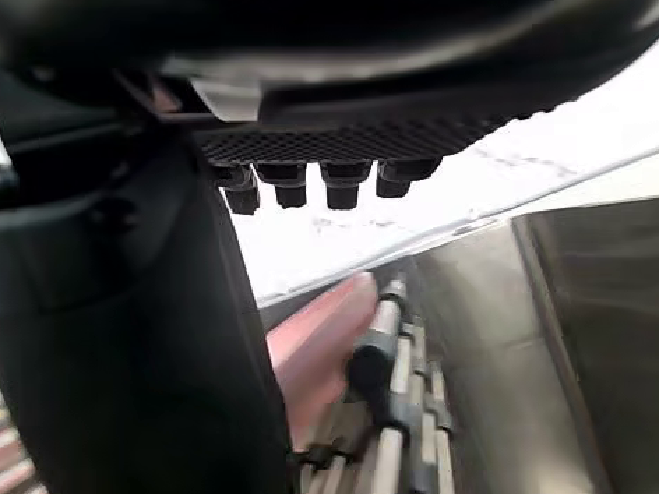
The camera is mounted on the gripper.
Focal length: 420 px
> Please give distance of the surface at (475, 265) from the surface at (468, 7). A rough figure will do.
0.22 m
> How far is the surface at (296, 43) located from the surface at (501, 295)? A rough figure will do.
0.24 m
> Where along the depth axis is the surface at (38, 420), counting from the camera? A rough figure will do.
0.05 m
